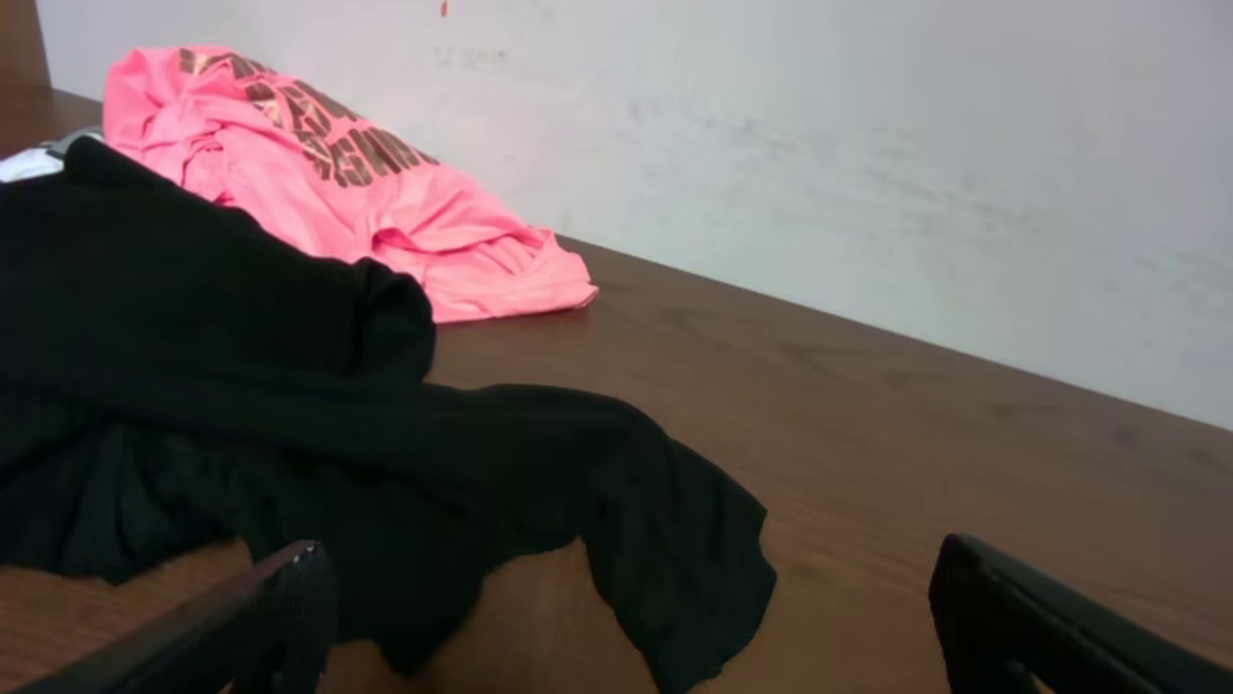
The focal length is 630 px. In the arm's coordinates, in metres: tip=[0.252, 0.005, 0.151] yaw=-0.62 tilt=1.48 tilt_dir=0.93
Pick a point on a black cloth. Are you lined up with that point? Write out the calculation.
Black cloth: pixel (224, 411)
Spot straight below the gripper: below the picture
Gap right in the picture ≈ -0.122 m
Gap up in the picture ≈ 0.117 m
Picture right, in the arm's axes = (cos(yaw), sin(yaw)) = (cos(-0.62), sin(-0.62)) = (0.814, -0.581)
Picture up, in the arm's axes = (-sin(yaw), cos(yaw)) = (0.581, 0.814)
Move = gap right × picture right + gap up × picture up = -0.122 × (0.814, -0.581) + 0.117 × (0.581, 0.814) = (-0.031, 0.166) m
Goal = tip + move = (0.252, 0.005) + (-0.031, 0.166) = (0.221, 0.171) m
Distance to move = √((-0.031)² + 0.166²) = 0.169 m
Lined up (within 0.02 m)? 0.169 ≥ 0.02, so no
